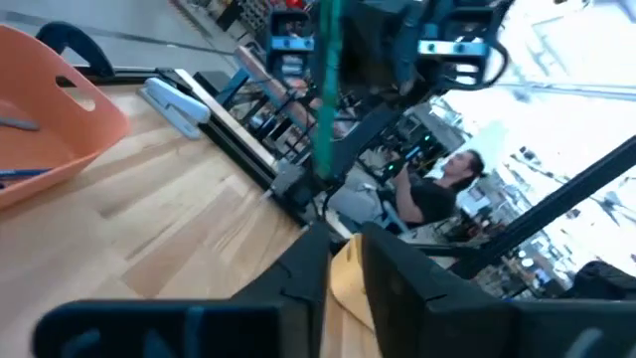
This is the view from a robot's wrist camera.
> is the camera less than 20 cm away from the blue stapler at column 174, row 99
No.
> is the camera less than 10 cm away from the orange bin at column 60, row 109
No.
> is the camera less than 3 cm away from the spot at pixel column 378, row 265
No.
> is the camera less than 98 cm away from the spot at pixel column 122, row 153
Yes.
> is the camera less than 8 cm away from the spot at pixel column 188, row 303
Yes.
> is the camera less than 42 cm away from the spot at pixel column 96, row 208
Yes.
